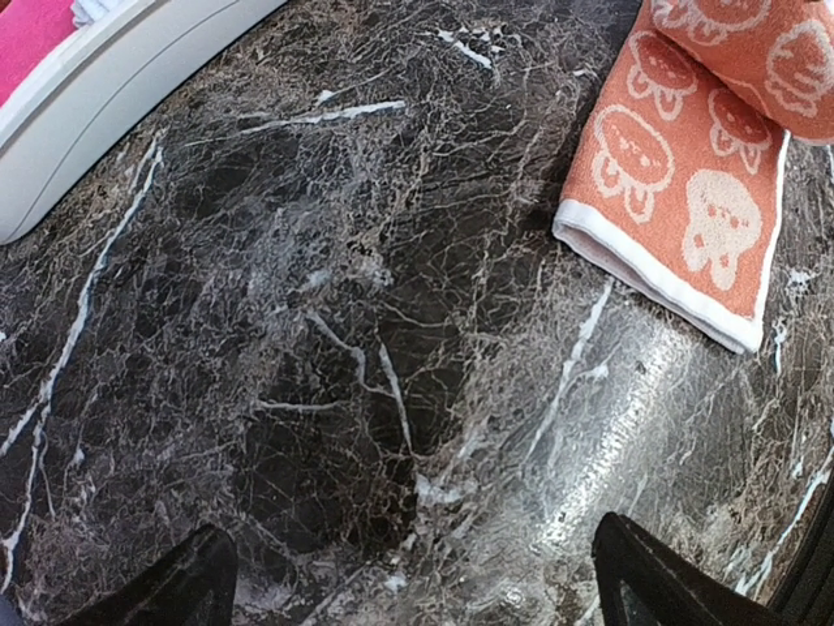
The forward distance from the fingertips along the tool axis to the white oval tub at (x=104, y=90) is 127 mm.
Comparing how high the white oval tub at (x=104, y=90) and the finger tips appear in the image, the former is higher.
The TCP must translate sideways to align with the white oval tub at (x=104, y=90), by 146 mm to the left.
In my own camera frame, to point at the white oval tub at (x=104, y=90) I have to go up.
